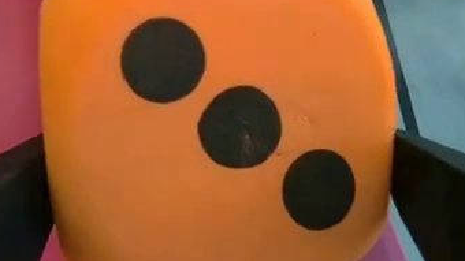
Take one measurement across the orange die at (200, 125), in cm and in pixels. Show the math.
Physical span ~ 7.1 cm
Edge pixels: (46, 139), (396, 108)
Apparent span = sqrt((396 - 46)**2 + (139 - 108)**2) = 351 px
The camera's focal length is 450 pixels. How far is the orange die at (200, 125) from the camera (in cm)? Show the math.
Depth = focal length * physical span / apparent span = 450 * 7.1 / 351 = 9.1 cm
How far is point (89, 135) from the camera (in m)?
0.08
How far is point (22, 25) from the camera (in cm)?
21.5
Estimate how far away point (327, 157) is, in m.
0.09
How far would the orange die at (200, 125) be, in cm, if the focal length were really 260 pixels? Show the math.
Depth = focal length * physical span / apparent span = 260 * 7.1 / 351 = 5.3 cm
